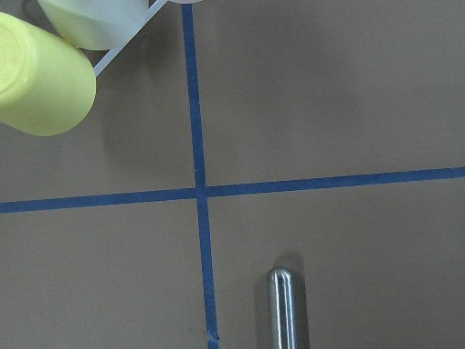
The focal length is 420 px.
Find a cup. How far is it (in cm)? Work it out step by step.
Location: (30, 80)
Endpoints: (1, 121), (42, 30)
Apparent span = √((42 − 1)² + (121 − 30)²) = 100 px
Physical span ≈ 6.1 cm
Distance from the camera = focal length × physical span ÷ apparent span = 420 × 6.1 ÷ 100 = 25.6 cm
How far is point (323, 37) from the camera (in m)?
0.394
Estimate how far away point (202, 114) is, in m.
0.394
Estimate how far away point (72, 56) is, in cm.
29.0
